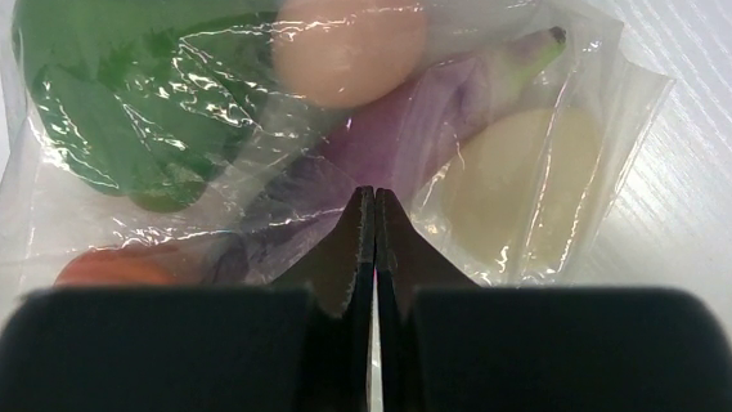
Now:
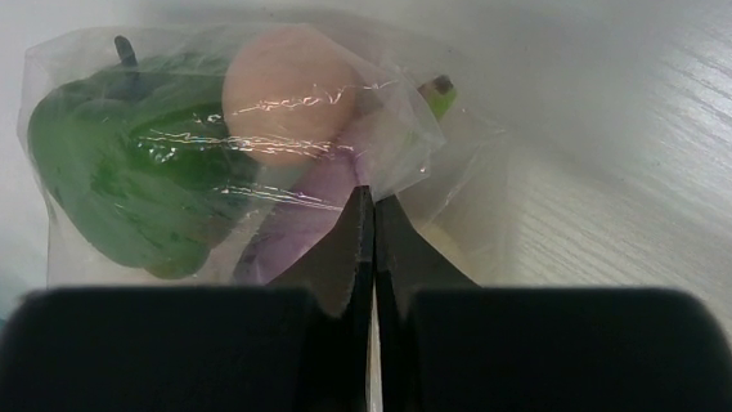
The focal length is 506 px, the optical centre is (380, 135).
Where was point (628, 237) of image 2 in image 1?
hidden
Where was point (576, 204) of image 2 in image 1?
[663, 268]
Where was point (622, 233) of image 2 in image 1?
hidden
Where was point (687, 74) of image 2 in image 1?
out of view
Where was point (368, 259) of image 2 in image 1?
on the gripper
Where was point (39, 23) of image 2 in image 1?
out of view
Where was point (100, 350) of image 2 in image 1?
on the gripper
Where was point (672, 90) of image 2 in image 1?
out of view
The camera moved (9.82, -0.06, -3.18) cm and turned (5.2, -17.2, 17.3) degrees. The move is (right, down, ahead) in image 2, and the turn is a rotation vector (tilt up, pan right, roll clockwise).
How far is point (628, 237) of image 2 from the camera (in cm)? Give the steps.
Same point in image 1: hidden, so can't triangulate
Estimated depth ≈ 16.7 cm
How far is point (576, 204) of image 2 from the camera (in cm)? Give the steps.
Same point in image 1: (663, 268)
Lens distortion: small
Corrected for the turn = (663, 268) rotated by (-5.2, 17.2, -17.3) degrees = (969, 216)
Parallax in x = 969 − 576 = 393 px
Pixels from centre = 969 − 380 = 589 px
Depth = (focal length × move right − pixels from centre × move ahead) / parallax = (506 × 9.82 − 589 × (-3.18)) / 393 = (4968.92 − (-1873.02)) / 393 = 6841.94 / 393 = 17.4 cm
